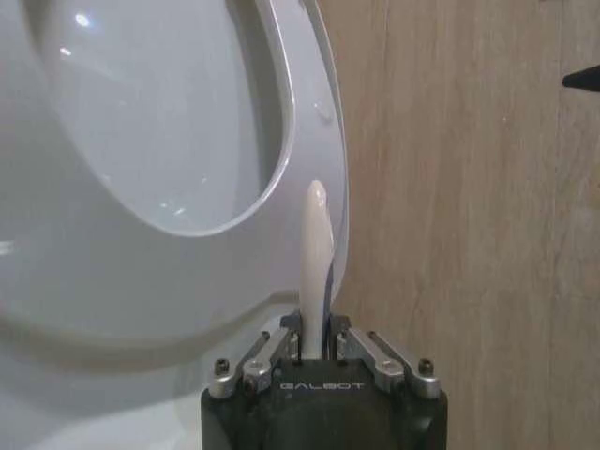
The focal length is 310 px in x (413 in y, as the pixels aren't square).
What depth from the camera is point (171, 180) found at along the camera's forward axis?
0.283 m

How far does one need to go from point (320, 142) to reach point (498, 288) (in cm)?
38.4

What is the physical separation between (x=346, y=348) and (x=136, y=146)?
22.4 centimetres

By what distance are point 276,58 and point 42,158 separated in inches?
8.83

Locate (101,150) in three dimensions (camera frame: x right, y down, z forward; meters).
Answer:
(-0.165, -0.048, 0.248)

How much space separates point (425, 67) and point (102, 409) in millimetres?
665

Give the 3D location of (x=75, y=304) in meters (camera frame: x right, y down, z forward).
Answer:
(-0.127, 0.032, 0.169)

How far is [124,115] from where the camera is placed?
26.3 centimetres

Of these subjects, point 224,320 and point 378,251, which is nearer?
point 224,320

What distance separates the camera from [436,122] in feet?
1.962

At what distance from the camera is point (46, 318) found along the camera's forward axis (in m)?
0.162

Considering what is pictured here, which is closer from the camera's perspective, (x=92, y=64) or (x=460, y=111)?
(x=92, y=64)

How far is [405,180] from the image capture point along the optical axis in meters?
0.630

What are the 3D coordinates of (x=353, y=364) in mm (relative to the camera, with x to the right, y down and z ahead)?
(23, 46, 139)

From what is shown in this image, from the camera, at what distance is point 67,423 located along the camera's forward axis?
7.64 inches

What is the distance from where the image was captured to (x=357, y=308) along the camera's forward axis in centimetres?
67.3

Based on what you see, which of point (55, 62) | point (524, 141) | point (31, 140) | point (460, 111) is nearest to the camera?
point (31, 140)

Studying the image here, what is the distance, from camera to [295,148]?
0.968ft

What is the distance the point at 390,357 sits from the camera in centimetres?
14.0

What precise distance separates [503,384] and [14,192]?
23.85 inches

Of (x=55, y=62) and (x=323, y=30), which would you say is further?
(x=323, y=30)

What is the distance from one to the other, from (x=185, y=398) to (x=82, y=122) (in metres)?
0.186

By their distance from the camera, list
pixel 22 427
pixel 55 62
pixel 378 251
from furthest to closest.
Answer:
pixel 378 251 > pixel 55 62 > pixel 22 427
